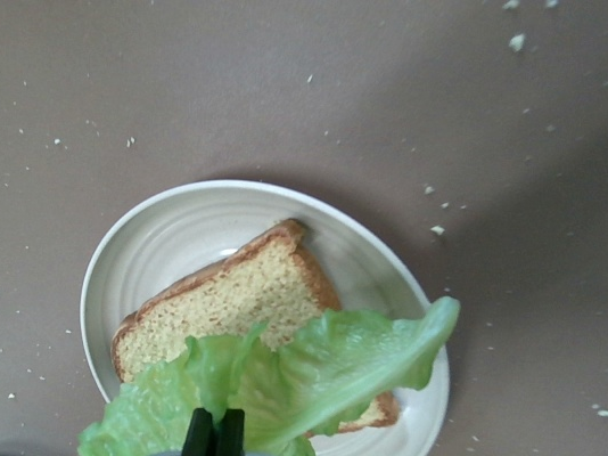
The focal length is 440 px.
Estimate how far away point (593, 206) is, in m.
0.18
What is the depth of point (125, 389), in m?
0.17
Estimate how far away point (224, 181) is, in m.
0.20
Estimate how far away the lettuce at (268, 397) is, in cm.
16.1
